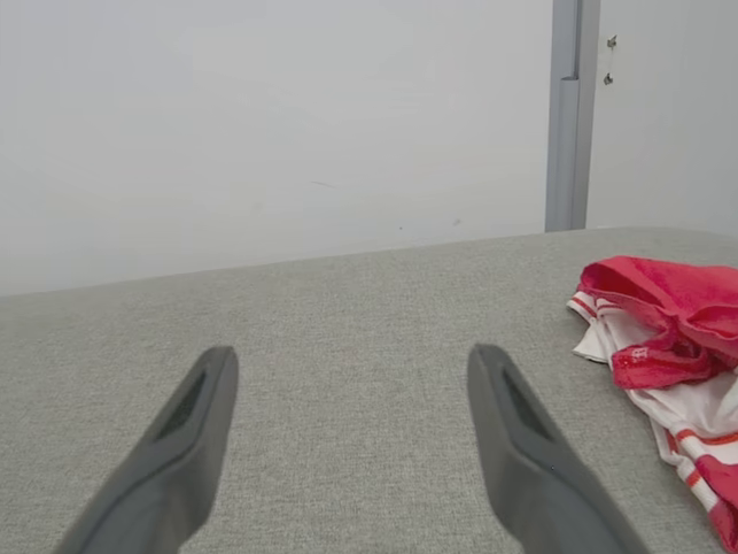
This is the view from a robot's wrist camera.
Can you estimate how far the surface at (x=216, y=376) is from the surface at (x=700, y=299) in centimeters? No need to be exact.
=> 25 cm
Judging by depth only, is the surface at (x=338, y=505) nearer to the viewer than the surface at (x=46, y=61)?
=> Yes
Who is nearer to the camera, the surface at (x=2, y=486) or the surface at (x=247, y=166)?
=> The surface at (x=2, y=486)
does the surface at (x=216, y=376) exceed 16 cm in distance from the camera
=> No
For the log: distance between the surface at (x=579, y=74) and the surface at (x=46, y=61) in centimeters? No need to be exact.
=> 56 cm
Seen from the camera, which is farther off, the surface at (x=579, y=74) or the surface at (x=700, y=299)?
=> The surface at (x=579, y=74)
